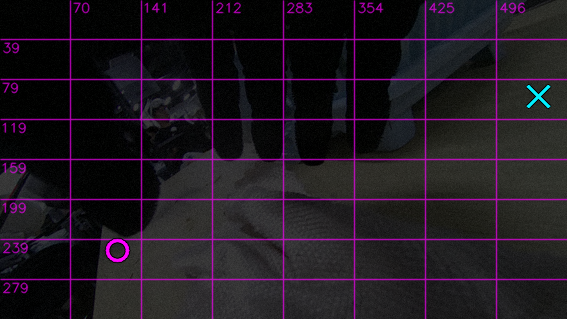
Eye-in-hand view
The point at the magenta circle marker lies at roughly 44.8 cm from the camera.
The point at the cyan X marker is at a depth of 18.5 cm.
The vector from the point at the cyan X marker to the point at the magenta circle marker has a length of 60.9 cm.
